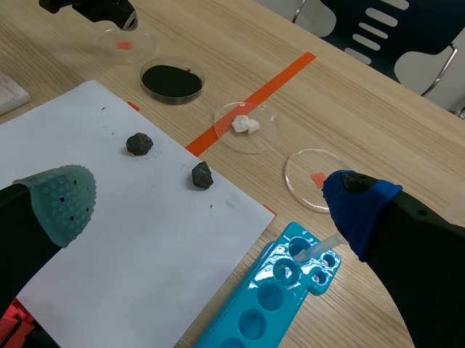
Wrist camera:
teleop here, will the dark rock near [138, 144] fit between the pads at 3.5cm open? yep
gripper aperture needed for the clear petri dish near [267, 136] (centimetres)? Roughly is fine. 9
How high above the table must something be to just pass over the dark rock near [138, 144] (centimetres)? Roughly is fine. 2
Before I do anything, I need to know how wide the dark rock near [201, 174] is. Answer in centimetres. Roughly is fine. 2
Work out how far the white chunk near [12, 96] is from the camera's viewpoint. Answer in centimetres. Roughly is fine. 32
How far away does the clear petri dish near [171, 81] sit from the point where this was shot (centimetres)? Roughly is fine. 39
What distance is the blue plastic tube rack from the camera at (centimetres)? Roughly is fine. 19
